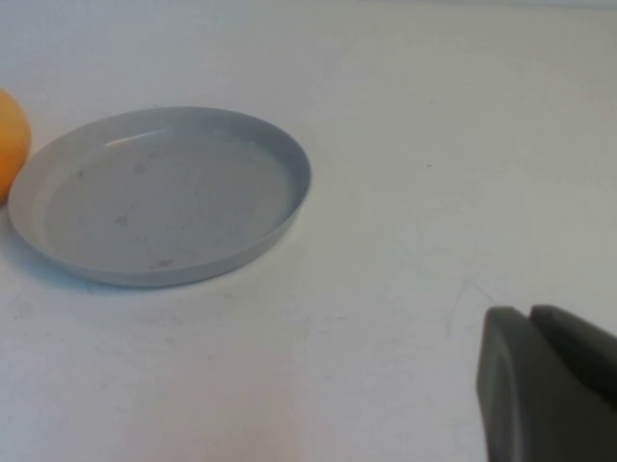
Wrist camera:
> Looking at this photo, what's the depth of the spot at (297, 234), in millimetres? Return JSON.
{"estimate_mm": 369}
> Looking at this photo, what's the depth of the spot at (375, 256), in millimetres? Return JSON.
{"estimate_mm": 358}
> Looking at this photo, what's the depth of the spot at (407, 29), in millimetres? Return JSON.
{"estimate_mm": 638}
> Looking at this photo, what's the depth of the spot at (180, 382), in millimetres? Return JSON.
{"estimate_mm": 283}
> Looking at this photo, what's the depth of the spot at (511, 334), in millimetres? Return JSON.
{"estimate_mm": 102}
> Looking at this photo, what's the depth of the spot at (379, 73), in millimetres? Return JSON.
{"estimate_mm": 551}
